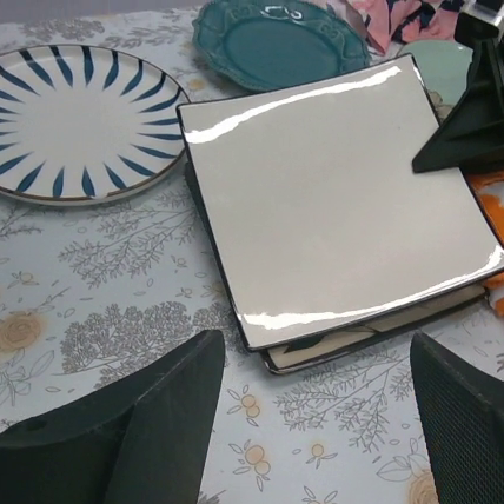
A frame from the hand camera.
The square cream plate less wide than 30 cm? yes
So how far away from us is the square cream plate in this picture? 36 cm
